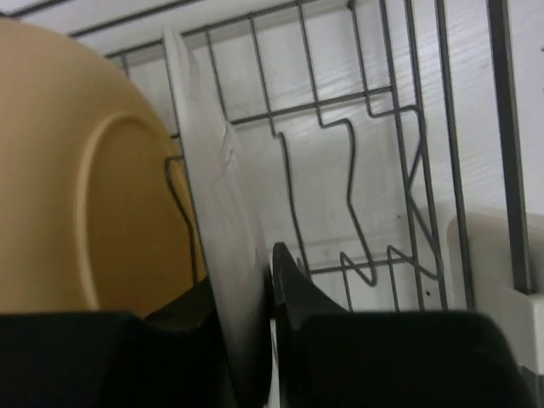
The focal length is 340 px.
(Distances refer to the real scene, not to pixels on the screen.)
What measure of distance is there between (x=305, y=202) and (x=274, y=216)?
0.081 feet

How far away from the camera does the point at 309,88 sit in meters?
0.228

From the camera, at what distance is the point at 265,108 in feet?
0.772

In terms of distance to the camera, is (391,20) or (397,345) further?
(391,20)

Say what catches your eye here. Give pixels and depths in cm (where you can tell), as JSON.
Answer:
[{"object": "dish rack", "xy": [340, 100], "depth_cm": 22.5}, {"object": "upright white plate", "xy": [212, 196]}]

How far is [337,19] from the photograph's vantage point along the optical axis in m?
0.216

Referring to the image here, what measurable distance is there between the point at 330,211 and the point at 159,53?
6.52 inches

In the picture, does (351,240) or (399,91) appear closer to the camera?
(399,91)

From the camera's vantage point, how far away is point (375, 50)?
0.216 m

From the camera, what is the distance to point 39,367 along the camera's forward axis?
0.030 meters

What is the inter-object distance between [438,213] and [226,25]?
0.637 ft

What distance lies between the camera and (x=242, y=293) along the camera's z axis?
8.9cm

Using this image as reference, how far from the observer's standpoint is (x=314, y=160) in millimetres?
237

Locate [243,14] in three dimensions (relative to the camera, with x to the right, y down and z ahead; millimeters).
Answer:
(-20, -129, 224)

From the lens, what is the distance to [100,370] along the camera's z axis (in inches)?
1.18

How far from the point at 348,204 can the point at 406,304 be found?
3.43 inches

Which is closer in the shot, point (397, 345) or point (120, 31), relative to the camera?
point (397, 345)

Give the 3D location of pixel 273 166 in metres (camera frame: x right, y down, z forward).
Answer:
(0.000, -0.029, 0.242)
